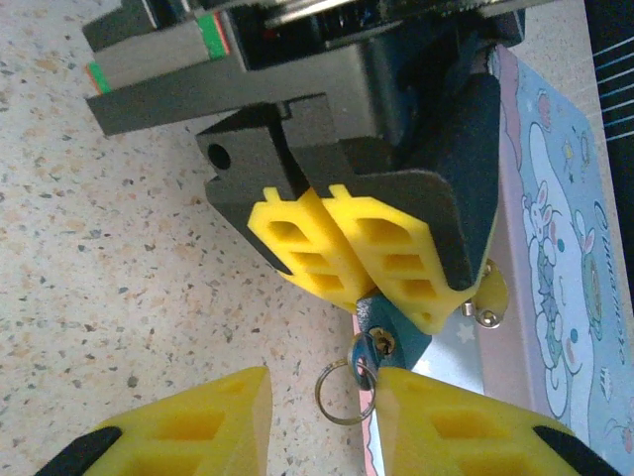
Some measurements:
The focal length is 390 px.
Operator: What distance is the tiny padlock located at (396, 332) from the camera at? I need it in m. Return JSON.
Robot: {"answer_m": 0.103}
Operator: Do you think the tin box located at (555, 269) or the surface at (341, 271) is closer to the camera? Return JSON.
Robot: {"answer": "surface at (341, 271)"}
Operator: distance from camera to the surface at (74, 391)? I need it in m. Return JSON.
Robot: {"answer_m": 0.120}
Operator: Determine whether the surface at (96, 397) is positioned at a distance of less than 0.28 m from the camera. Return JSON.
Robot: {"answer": true}
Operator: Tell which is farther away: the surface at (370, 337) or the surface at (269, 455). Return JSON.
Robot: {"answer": "surface at (269, 455)"}
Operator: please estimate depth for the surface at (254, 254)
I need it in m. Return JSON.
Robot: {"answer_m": 0.163}
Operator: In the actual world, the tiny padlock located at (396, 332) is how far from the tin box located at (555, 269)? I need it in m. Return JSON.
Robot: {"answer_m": 0.080}
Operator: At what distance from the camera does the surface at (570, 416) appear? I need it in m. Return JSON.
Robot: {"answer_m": 0.135}
